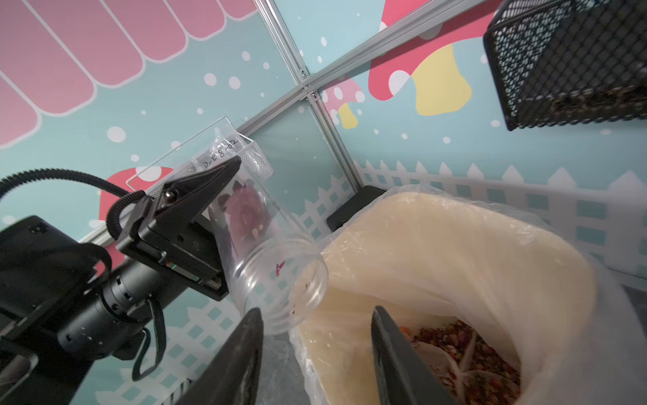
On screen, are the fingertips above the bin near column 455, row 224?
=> No.
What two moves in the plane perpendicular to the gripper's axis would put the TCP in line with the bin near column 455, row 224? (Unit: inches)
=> 6.1 to the right; 2.1 down
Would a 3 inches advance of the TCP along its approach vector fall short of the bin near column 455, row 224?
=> Yes.
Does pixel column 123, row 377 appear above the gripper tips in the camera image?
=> No.
